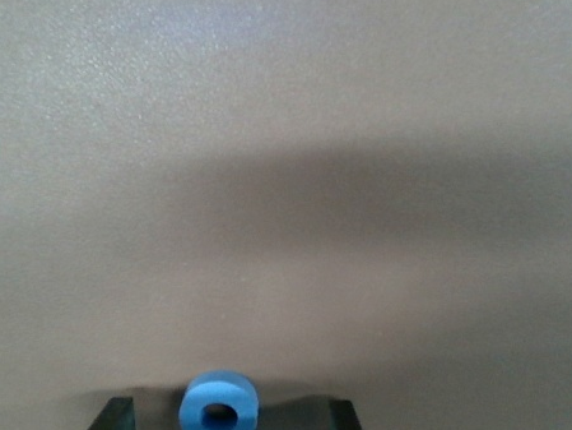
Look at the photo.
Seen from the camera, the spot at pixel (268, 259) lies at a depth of 147 mm.
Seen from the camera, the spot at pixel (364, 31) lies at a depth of 136 mm.
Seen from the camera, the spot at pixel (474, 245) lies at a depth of 146 mm.
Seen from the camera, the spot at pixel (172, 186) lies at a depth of 143 mm.
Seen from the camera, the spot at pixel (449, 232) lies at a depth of 145 mm.
